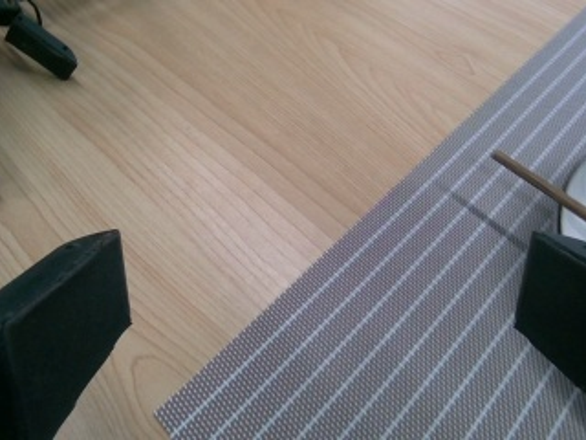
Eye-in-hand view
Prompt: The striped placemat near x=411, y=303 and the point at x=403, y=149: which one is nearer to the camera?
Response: striped placemat near x=411, y=303

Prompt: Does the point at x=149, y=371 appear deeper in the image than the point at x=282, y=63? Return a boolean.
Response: false

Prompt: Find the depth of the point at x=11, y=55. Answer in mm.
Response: 273

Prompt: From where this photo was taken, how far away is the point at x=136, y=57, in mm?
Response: 277

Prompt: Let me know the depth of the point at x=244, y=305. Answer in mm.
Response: 194

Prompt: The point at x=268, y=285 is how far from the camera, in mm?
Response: 199

